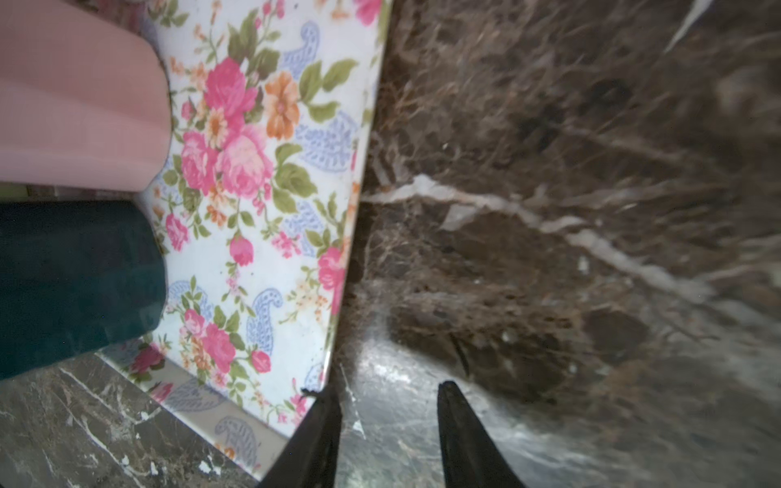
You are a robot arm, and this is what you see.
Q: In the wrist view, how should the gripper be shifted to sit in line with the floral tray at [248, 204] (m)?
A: 0.066 m left and 0.044 m up, roughly.
